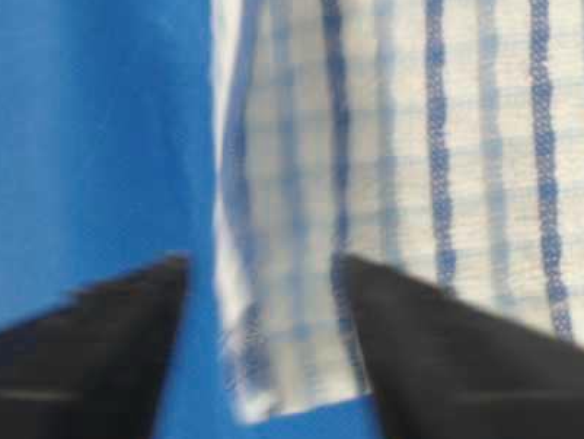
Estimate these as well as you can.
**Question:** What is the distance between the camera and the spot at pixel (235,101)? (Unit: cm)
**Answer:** 25.3

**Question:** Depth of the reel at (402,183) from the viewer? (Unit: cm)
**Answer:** No reel visible.

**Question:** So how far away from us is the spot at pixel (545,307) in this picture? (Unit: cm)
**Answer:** 24.7

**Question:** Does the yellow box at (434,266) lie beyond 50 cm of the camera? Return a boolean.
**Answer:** Not in the image.

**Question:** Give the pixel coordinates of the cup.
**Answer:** No cup in this image.

